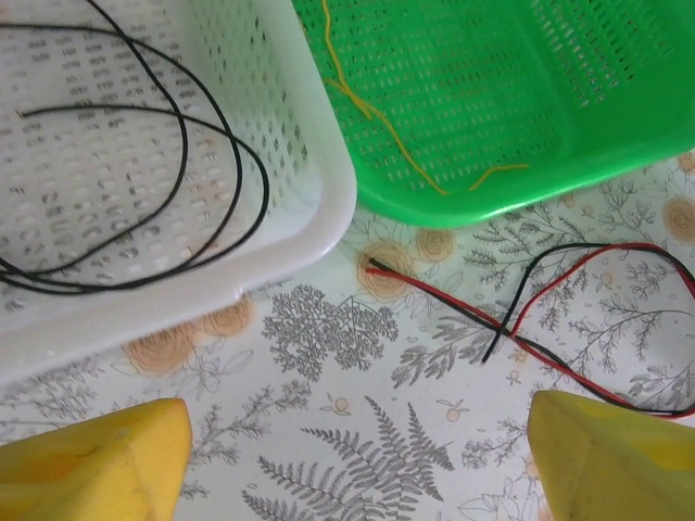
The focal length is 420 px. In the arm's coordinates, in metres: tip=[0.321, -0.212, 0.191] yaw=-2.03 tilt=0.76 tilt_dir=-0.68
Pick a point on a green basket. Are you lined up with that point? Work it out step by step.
Green basket: pixel (576, 89)
Spot straight below the gripper: (299, 396)
Error right in the image: about 0.207 m
Error up in the image: about 0.226 m
Image right, in the arm's axes = (cos(yaw), sin(yaw)) = (cos(-2.03), sin(-2.03)) = (-0.443, -0.896)
Image up, in the arm's axes = (-sin(yaw), cos(yaw)) = (0.896, -0.443)
Move = error right * image right + error up * image up = 0.207 * (-0.443, -0.896) + 0.226 * (0.896, -0.443) = (0.111, -0.286) m
Target = tip + move = (0.321, -0.212) + (0.111, -0.286) = (0.432, -0.498) m
Distance to move = sqrt(0.111^2 + (-0.286)^2) = 0.307 m
Lined up (within 0.02 m)? 0.307 >= 0.02, so no
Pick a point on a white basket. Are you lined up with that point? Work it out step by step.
White basket: pixel (83, 174)
Spot straight below the gripper: (299, 396)
Error right in the image: about -0.138 m
Error up in the image: about 0.132 m
Image right, in the arm's axes = (cos(yaw), sin(yaw)) = (cos(-2.03), sin(-2.03)) = (-0.443, -0.896)
Image up, in the arm's axes = (-sin(yaw), cos(yaw)) = (0.896, -0.443)
Move = error right * image right + error up * image up = -0.138 * (-0.443, -0.896) + 0.132 * (0.896, -0.443) = (0.179, 0.065) m
Target = tip + move = (0.321, -0.212) + (0.179, 0.065) = (0.500, -0.147) m
Distance to move = sqrt(0.179^2 + 0.065^2) = 0.190 m
Lined up (within 0.02 m)? 0.190 >= 0.02, so no
